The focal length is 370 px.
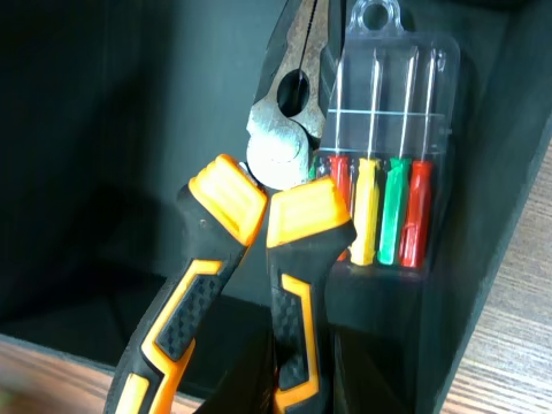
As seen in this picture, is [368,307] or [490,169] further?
[368,307]

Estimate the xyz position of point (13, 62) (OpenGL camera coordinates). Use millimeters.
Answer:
(-105, 58, -157)

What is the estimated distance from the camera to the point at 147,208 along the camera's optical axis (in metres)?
0.227

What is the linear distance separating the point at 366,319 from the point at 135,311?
127mm

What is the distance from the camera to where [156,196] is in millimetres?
223

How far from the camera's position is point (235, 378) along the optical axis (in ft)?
0.216

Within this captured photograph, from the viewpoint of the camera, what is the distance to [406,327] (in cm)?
20.5

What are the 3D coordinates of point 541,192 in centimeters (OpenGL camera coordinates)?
(13.1, 0.7, -17.3)

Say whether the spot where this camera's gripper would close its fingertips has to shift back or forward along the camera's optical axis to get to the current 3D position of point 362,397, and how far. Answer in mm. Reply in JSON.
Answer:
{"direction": "back", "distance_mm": 36}

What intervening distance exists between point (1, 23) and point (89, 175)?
0.088 meters

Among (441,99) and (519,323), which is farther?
(519,323)

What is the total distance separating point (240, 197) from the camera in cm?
8.3

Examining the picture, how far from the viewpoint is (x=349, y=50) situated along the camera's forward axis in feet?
0.562

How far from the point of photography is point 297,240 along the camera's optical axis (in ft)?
0.262

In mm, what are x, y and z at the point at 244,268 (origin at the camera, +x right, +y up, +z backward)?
(-18, -36, -222)

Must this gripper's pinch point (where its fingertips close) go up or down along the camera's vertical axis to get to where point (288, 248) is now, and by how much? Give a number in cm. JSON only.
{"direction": "up", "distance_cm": 2.6}

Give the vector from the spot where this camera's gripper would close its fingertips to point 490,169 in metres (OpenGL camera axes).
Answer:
(0.073, 0.049, -0.039)

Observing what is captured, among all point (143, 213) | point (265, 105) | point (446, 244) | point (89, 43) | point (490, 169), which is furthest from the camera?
point (143, 213)

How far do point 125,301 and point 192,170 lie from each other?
0.264ft

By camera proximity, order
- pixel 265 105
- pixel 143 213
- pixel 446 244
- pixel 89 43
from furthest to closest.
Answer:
1. pixel 143 213
2. pixel 89 43
3. pixel 446 244
4. pixel 265 105

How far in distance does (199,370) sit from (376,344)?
0.316 ft

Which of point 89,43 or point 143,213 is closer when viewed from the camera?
point 89,43

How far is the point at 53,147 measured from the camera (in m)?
0.189

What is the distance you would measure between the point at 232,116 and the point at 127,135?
0.064m

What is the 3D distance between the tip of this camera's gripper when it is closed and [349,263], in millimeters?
113

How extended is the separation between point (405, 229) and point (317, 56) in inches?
4.73

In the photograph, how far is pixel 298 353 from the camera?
0.079 m
